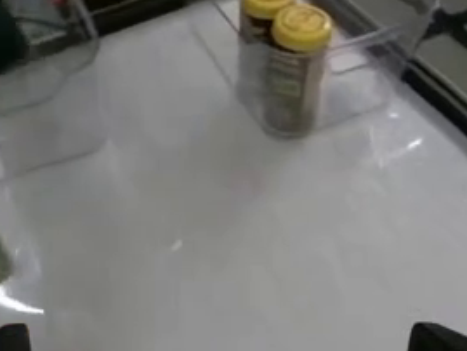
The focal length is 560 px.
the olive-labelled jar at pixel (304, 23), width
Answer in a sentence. A grasp on the olive-labelled jar at pixel (304, 23) requires a jaw opening of about 4.8 centimeters.
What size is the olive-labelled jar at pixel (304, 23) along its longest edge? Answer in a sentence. From one end to the other, the olive-labelled jar at pixel (304, 23) is roughly 11.8 centimeters.
